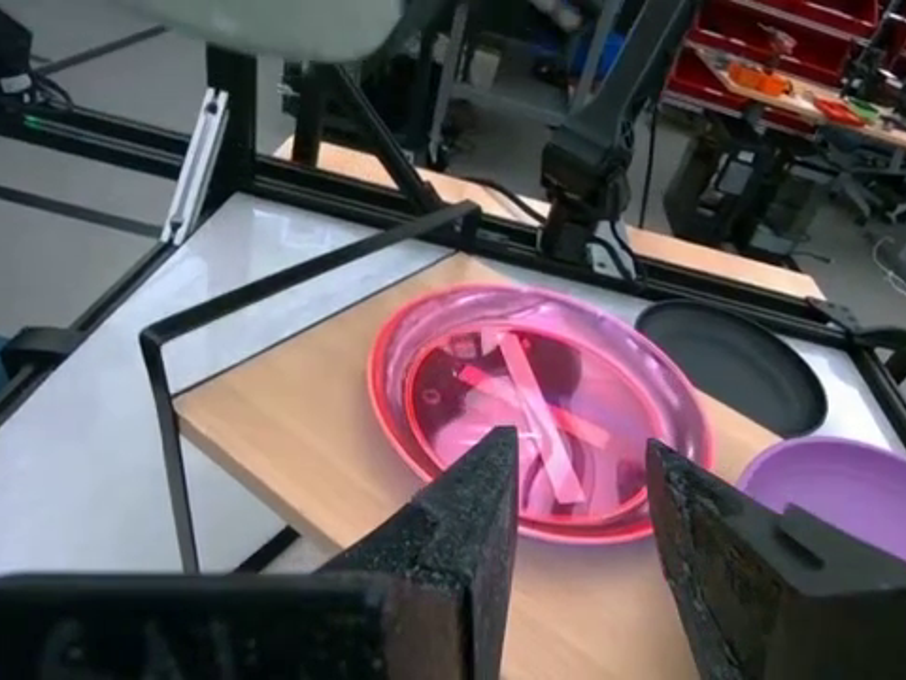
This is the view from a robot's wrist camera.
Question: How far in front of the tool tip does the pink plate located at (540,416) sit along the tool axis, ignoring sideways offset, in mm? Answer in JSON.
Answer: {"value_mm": 145}

